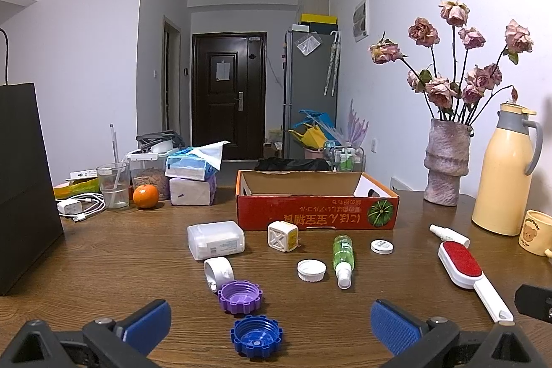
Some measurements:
Prompt: What's the as-the-crow-flies distance from the purple cap at column 240, row 296 to the small round tin at column 381, row 247? I need it in inches. No need to be exact. Reply in plain English.
Response: Looks like 11in.

Prompt: What's the as-the-crow-flies distance from the green spray bottle at column 343, row 255 to the red cardboard box at column 317, row 207? I need it in inches. No need to be exact. Reply in plain English.
Response: Looks like 6in.

Prompt: What's the as-the-crow-flies distance from the white cap at column 311, row 270 to the white box at column 215, row 239? I need it in inches. No need to be exact. Reply in plain English.
Response: Looks like 6in.

Prompt: What's the as-the-crow-flies distance from the blue cap at column 257, row 336 to the red lint brush at column 469, row 274? I need it in inches. No need to be exact. Reply in plain English.
Response: Looks like 13in.

Prompt: Estimate how far from the lens the purple cap at column 240, row 296 is. I need it in inches. No need to be exact. Reply in plain English.
Response: 15in.

Prompt: Figure out whether the small round tin or the white cap at column 311, row 270 is nearer the camera. Reply in plain English.
Response: The white cap is closer to the camera.

Prompt: depth check: the blue cap at column 257, row 336 vs the cube plug, which is farther
Reply in plain English.
Response: The cube plug, I'd say.

Prompt: I'm about to grab the cube plug. How wide is it? I need it in inches. No need to be exact. Reply in plain English.
Response: It measures about 2in.

